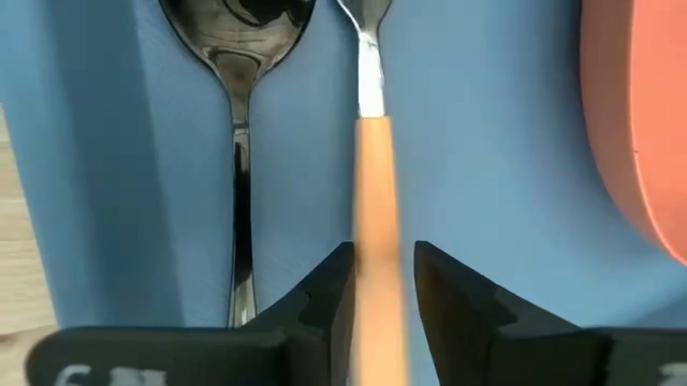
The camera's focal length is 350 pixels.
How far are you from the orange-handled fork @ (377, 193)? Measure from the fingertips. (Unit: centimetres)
Estimated at 2.0 centimeters.
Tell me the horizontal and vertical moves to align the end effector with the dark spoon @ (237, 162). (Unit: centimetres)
You'd go 4.1 centimeters left and 3.1 centimeters up.
